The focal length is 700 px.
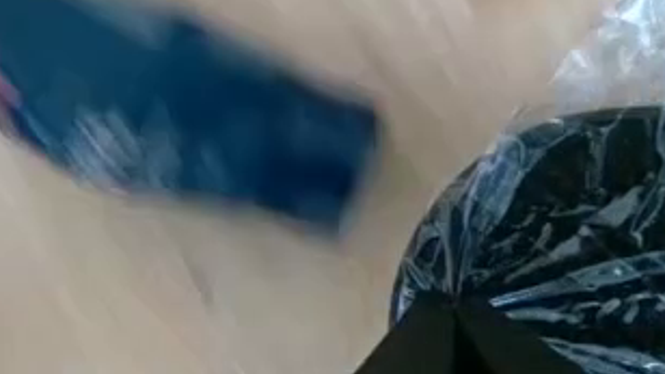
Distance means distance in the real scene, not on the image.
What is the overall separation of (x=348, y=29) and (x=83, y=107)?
54mm

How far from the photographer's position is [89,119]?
12.6 centimetres

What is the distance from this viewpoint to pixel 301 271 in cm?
15.3

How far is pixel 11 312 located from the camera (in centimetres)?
16.3

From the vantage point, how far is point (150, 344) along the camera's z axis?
15.9cm

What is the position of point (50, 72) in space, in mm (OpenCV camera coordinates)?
(-50, -20, 127)

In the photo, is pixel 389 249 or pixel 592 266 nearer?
pixel 592 266

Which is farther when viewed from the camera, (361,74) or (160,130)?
(361,74)

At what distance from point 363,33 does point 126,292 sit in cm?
7.7

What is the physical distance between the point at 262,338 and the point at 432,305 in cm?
6.8

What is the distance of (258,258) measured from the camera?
154 millimetres

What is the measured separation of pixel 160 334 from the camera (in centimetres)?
15.9

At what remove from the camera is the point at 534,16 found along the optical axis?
0.460ft

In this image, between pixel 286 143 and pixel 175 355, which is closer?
pixel 286 143

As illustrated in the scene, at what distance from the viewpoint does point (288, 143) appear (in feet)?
0.417

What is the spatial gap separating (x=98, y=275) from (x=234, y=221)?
0.111ft

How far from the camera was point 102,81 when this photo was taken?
0.417 ft

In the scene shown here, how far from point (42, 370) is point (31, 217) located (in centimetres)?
3.6

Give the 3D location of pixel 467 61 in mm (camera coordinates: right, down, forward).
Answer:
(28, -26, 143)

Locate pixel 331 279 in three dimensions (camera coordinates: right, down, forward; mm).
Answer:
(0, 20, 152)

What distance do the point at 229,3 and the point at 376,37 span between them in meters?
0.031
